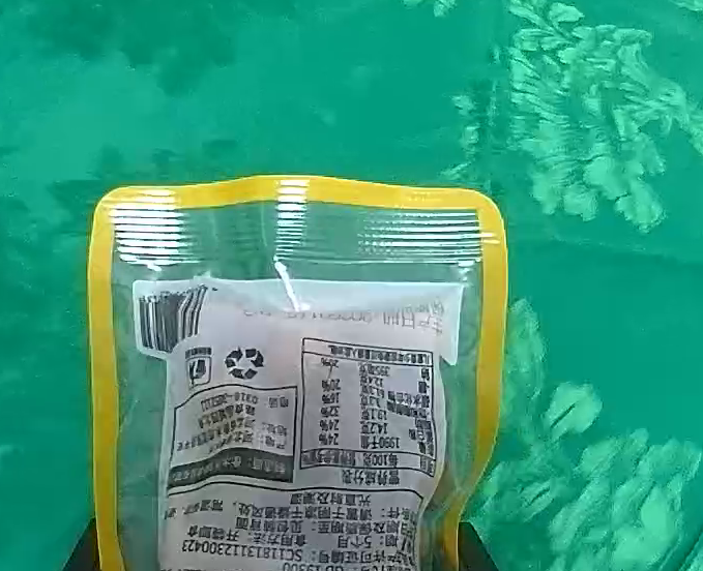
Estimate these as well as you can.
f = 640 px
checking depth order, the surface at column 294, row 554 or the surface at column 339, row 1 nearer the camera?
The surface at column 294, row 554 and the surface at column 339, row 1 differ in depth, and the closer of them is the surface at column 294, row 554.
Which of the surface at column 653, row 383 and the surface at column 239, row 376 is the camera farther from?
Between the surface at column 239, row 376 and the surface at column 653, row 383, the one that lies farther from the camera is the surface at column 653, row 383.
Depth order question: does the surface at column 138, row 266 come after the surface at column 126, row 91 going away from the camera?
No.
